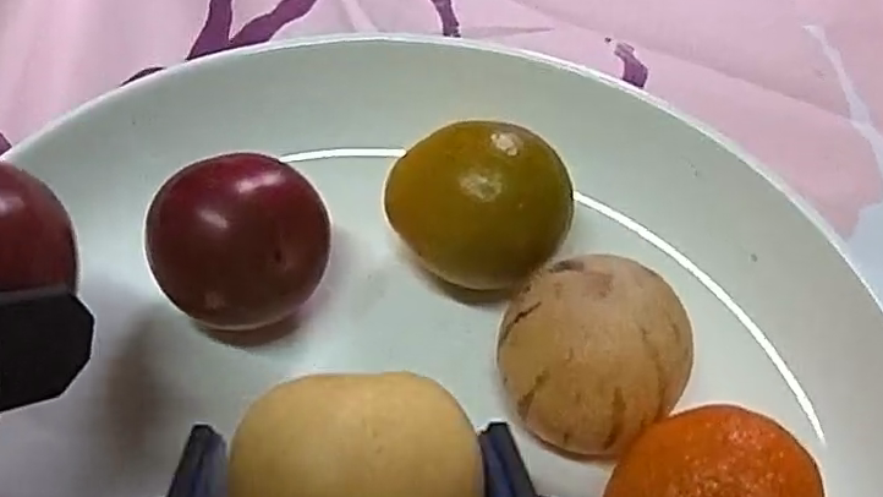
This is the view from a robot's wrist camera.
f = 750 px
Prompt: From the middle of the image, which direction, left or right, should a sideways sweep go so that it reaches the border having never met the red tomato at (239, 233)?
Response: right

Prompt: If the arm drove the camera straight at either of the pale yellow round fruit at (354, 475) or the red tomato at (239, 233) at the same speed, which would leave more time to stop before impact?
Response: the red tomato

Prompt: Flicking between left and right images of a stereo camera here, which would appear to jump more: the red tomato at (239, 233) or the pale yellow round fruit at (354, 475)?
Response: the pale yellow round fruit

